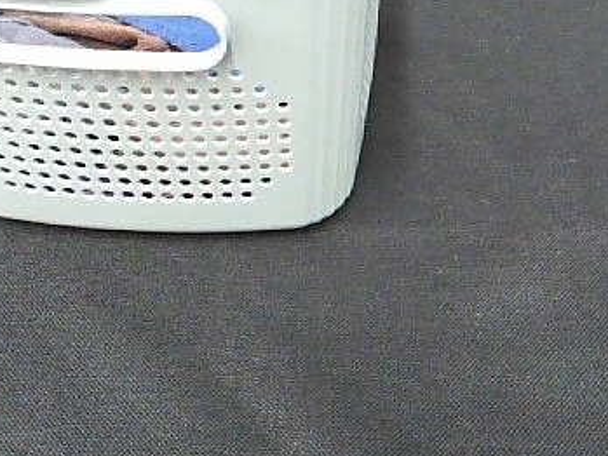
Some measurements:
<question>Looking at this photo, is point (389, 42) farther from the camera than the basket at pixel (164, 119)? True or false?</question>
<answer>true</answer>
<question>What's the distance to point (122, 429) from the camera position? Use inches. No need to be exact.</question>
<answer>16 inches</answer>
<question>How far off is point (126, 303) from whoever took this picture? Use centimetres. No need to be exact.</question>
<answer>45 centimetres</answer>
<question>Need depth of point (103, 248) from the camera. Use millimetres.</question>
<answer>472 millimetres</answer>
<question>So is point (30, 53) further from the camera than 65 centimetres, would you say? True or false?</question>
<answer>false</answer>
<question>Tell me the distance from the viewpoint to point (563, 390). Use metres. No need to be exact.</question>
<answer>0.41 metres</answer>
